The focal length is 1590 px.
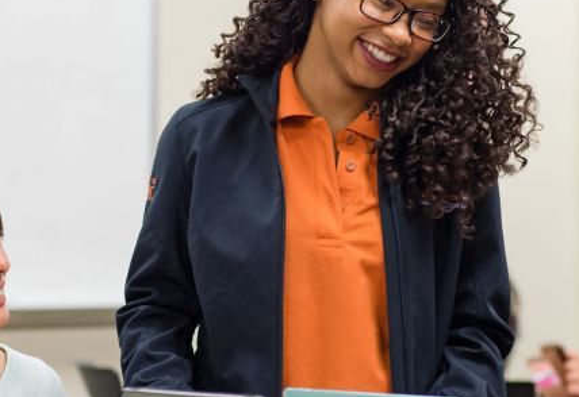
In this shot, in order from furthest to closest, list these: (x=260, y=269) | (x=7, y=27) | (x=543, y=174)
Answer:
(x=543, y=174) > (x=7, y=27) > (x=260, y=269)

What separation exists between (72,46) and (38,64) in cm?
12

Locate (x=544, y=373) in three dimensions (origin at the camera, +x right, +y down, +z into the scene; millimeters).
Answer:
(724, 498, 4570)

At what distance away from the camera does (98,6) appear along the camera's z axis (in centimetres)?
467

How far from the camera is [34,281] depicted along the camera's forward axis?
179 inches

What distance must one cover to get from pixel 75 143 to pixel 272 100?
2422 mm

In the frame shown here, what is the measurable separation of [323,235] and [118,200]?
2583mm

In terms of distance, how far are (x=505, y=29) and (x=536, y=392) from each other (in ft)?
6.91

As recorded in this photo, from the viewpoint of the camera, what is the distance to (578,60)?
609 cm

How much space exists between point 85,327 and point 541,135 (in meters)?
2.08

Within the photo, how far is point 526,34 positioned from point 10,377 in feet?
12.4

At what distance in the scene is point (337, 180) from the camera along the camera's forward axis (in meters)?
2.24

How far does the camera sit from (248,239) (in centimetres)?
218

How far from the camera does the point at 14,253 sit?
177 inches

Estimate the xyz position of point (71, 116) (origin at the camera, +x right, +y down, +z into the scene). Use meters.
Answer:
(-0.63, -0.24, 4.61)

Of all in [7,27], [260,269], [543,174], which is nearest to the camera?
[260,269]

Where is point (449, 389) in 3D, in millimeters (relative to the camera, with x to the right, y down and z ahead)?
(215, 258, 2158)

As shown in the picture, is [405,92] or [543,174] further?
[543,174]

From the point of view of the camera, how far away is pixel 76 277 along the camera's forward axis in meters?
4.63

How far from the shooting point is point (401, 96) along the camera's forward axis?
7.47 ft

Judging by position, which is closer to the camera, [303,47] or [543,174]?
[303,47]

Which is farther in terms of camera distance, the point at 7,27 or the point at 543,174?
the point at 543,174

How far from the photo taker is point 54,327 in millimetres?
4585
